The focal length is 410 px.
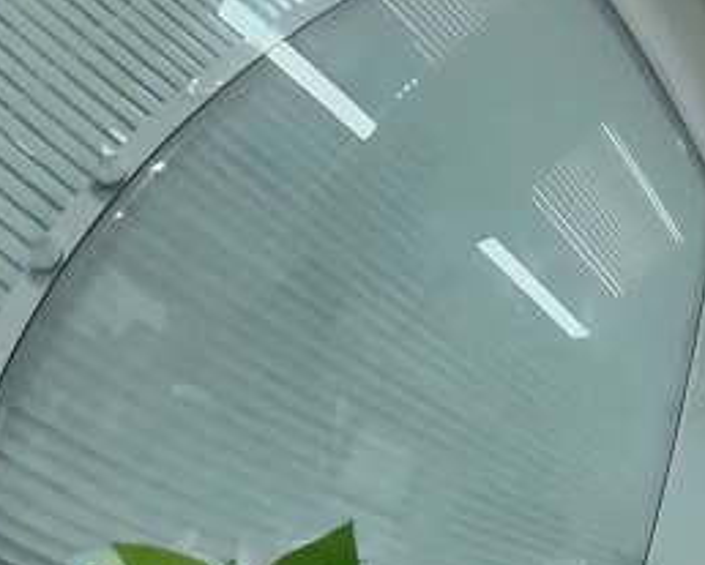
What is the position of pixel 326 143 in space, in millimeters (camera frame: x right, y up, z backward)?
(-38, 175, -568)

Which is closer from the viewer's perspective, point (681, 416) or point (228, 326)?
point (228, 326)

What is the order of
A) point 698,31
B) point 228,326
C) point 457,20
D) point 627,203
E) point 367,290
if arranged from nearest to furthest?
1. point 228,326
2. point 367,290
3. point 457,20
4. point 627,203
5. point 698,31

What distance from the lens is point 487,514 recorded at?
52.1 centimetres

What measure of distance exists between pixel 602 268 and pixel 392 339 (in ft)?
1.628

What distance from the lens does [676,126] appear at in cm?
104.8

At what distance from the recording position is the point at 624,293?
2.469ft

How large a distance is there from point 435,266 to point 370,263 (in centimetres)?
9.8

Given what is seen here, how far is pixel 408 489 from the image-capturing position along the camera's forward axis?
494mm

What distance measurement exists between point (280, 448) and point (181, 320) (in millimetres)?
167

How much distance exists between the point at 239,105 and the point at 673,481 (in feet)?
3.642

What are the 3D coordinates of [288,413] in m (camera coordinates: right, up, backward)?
(-0.076, -0.140, -0.473)

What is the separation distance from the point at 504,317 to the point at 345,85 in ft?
1.322

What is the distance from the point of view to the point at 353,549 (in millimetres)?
192

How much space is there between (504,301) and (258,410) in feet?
1.261

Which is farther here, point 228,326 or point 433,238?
point 433,238

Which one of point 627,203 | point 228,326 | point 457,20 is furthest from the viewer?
point 627,203

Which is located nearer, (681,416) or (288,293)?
(288,293)

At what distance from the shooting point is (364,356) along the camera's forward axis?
521mm

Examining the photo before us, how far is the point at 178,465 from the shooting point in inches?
16.58

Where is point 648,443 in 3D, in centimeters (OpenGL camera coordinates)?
(62.4, -34.0, -68.8)

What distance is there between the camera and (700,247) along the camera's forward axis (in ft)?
3.178

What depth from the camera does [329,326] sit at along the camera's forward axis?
51.5cm
